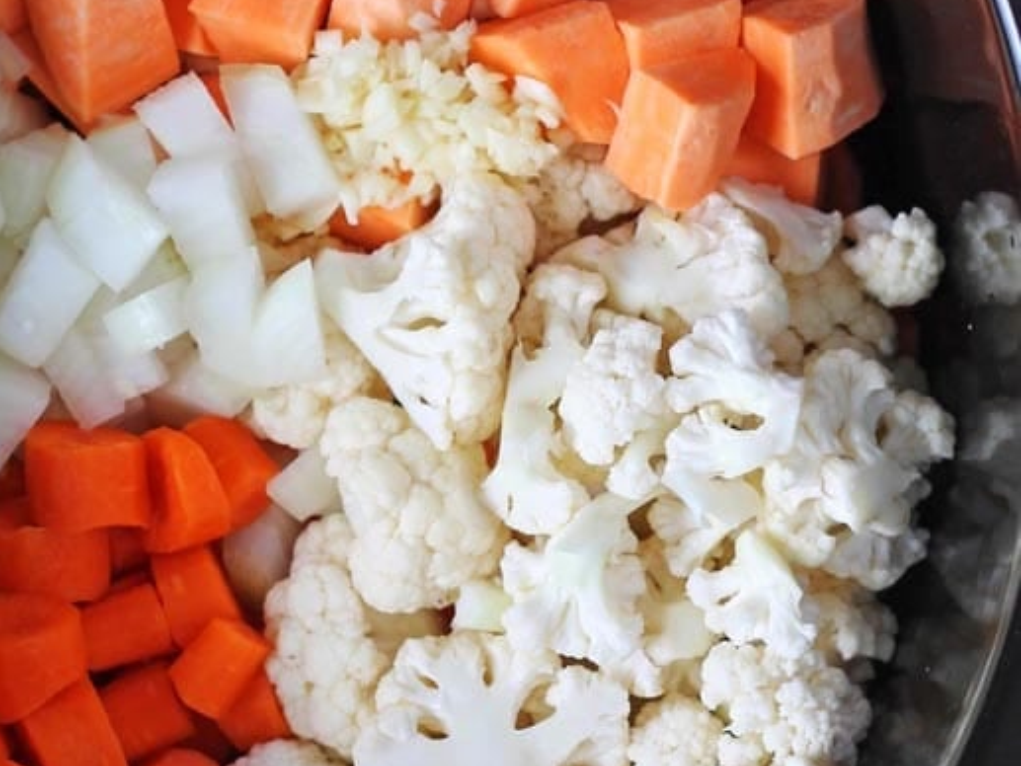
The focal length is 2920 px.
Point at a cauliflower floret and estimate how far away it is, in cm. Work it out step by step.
Pixel: (439, 306)
Edge pixels: (419, 427), (465, 176)
Span in the image = sqrt((465 - 419)**2 + (427 - 176)**2) = 255 px
Real span ~ 4.3 cm
Distance = focal length * real span / span in the image = 2920 * 4.3 / 255 = 49.2 cm
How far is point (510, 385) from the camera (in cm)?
50.1
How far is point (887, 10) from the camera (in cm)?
51.1
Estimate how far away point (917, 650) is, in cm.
49.5
